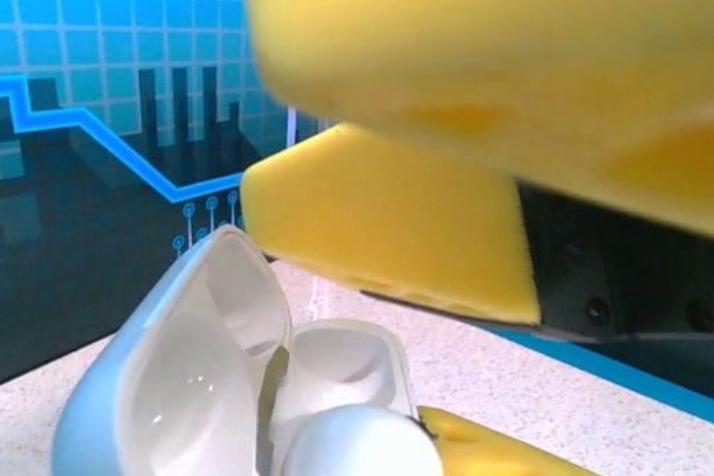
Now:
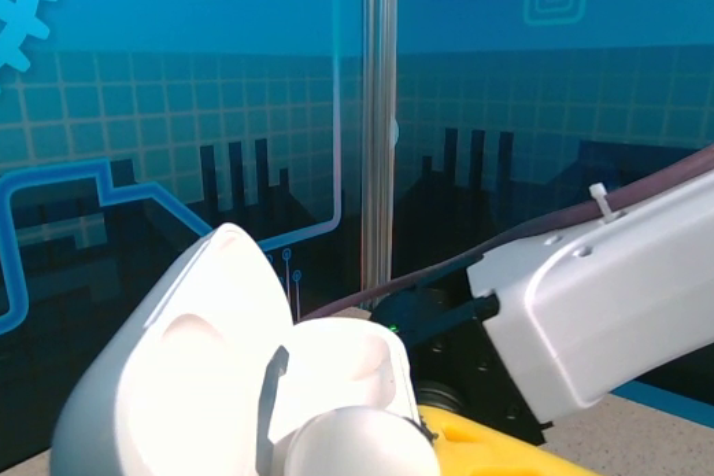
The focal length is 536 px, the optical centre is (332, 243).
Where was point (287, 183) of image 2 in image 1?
[237, 118]
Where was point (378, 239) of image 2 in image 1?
hidden
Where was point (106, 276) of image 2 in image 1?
[23, 214]
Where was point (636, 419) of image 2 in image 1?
[579, 385]
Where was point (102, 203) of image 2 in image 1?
[17, 129]
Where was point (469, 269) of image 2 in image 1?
moved
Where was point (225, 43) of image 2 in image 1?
out of view
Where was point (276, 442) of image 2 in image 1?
moved
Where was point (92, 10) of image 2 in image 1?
out of view
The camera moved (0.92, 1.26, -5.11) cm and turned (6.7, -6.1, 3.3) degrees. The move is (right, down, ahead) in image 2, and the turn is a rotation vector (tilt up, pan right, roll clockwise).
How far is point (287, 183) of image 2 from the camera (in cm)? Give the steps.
In image 1: (237, 118)
Lens distortion: small
Corrected for the turn = (237, 118) rotated by (-6.7, 6.1, -3.3) degrees = (291, 188)
Parallax in y = 188 − 183 = 5 px, too small to triangulate
Estimated depth ≈ 76.1 cm
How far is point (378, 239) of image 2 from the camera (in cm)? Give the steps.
In image 1: hidden, so can't triangulate
Estimated depth ≈ 90.3 cm
